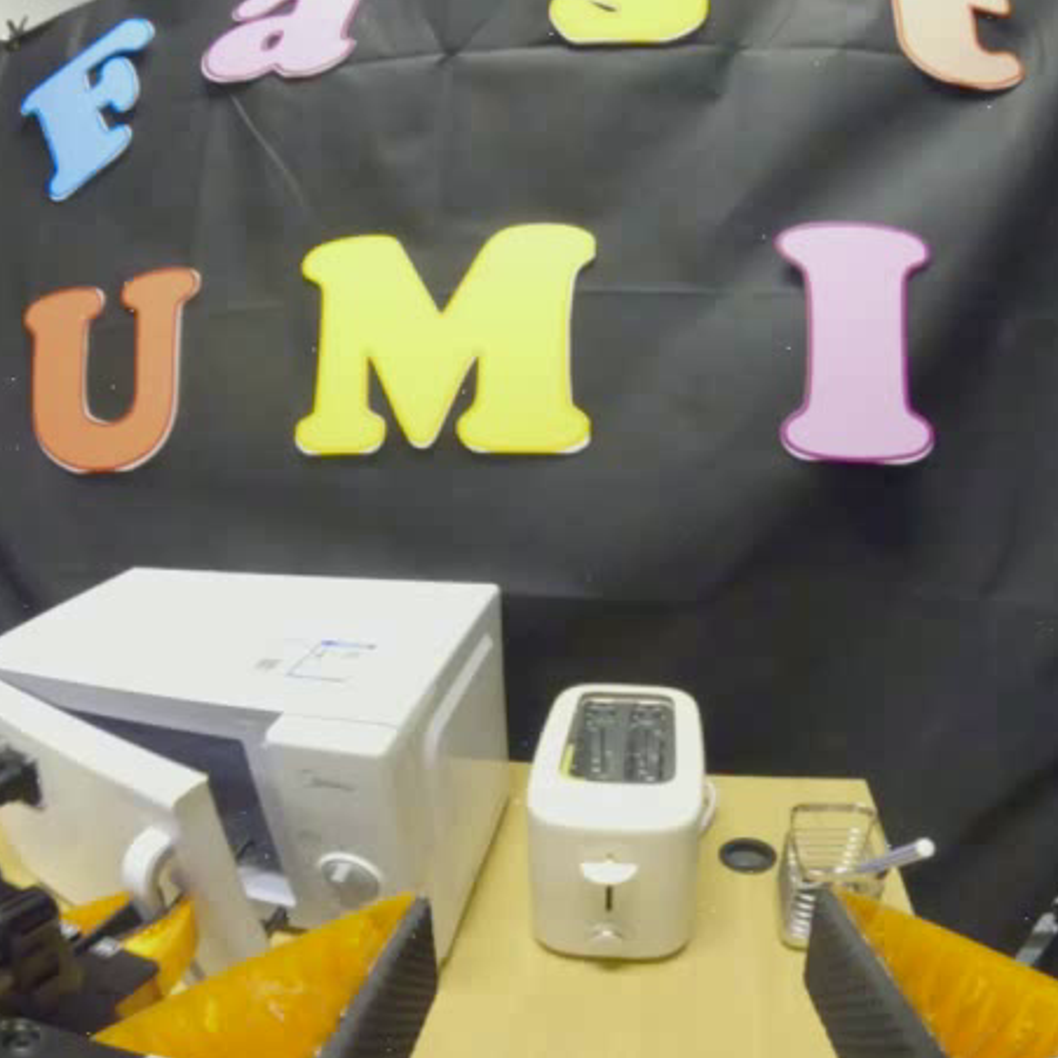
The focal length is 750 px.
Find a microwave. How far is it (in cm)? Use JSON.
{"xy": [308, 686], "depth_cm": 45.9}
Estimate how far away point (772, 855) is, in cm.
65.2
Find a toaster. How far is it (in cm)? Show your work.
Pixel: (620, 796)
Endpoints: (529, 822), (707, 822)
Size in the image = 707 - 529 = 178 px
True size ≈ 12.1 cm
Depth = focal length * true size / size in the image = 750 * 12.1 / 178 = 51.0 cm
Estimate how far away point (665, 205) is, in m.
0.706
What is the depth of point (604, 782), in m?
0.515
